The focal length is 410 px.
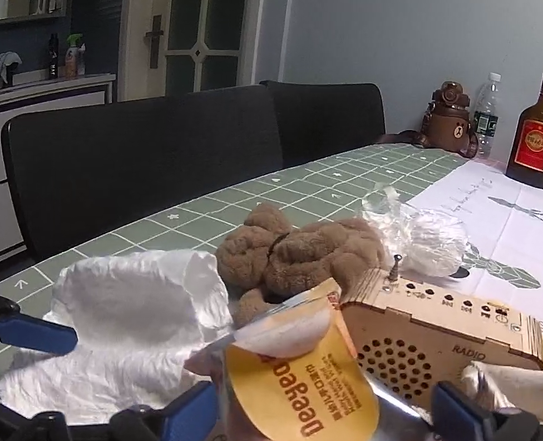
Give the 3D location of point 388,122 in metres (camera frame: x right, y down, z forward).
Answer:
(0.316, -0.280, 1.112)

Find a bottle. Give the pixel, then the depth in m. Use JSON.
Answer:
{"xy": [535, 137], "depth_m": 0.741}

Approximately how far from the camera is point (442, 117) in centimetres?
92.6

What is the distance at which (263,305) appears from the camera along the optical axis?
0.277 m

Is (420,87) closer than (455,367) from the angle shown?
No

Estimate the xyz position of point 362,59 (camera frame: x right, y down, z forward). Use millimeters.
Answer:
(243, -468, 1112)

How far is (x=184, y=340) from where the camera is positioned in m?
0.210

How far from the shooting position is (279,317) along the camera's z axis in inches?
6.16

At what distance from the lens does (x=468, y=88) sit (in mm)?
955

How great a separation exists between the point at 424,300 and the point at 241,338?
0.103 meters

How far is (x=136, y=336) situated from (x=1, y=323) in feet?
0.256

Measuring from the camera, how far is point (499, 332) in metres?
0.177

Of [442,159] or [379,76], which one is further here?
[379,76]

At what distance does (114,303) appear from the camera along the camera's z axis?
0.730 ft

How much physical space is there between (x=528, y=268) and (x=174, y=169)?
0.436 meters

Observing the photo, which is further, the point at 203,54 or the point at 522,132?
the point at 203,54

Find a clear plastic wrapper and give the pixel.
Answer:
[414,236]

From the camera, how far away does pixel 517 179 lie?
0.786 m

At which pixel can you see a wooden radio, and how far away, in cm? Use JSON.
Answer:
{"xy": [443, 337], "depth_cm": 18.2}

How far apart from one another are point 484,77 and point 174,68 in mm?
1296
